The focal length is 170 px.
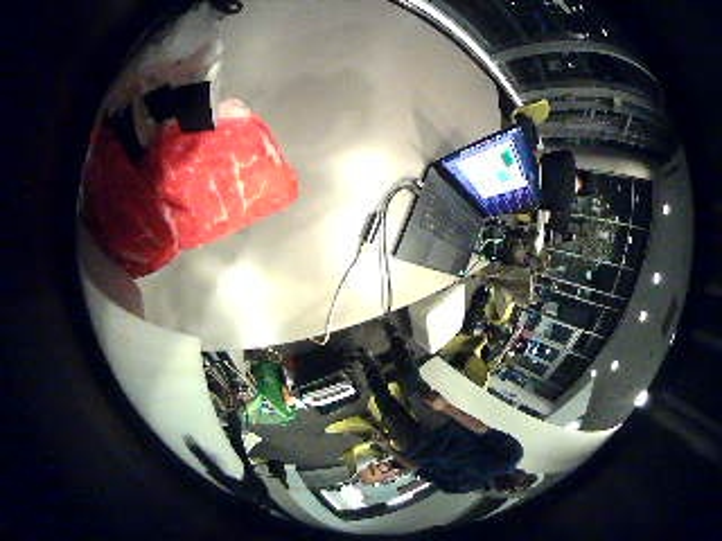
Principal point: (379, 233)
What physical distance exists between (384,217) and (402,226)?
0.06m

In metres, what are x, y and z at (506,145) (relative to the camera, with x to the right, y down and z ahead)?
(0.260, -0.173, 0.284)

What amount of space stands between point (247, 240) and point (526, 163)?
0.59 metres

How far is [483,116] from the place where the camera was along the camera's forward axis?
545 millimetres

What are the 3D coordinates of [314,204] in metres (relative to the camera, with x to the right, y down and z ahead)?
(-0.121, -0.041, 0.284)

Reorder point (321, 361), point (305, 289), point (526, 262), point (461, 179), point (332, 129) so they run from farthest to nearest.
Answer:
1. point (526, 262)
2. point (321, 361)
3. point (461, 179)
4. point (305, 289)
5. point (332, 129)

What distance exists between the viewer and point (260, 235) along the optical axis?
0.24 meters

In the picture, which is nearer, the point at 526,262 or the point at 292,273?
the point at 292,273

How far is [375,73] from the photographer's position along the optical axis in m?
0.29

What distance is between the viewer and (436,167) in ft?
1.33

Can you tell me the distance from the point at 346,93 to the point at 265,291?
0.40 meters

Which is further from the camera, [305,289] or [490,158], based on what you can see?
[490,158]

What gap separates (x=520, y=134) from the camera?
247mm

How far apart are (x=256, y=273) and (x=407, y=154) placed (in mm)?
395

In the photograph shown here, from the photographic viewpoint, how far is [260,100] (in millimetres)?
194

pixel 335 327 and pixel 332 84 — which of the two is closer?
pixel 332 84

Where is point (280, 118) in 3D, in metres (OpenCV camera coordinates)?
(-0.171, -0.182, 0.223)

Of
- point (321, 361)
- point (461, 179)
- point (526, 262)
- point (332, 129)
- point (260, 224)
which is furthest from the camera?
point (526, 262)

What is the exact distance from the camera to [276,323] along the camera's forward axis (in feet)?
0.88

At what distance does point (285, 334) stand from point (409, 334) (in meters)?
1.59

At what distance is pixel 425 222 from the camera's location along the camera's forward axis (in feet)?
1.37

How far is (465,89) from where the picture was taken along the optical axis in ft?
1.52

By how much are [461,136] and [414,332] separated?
5.172 feet
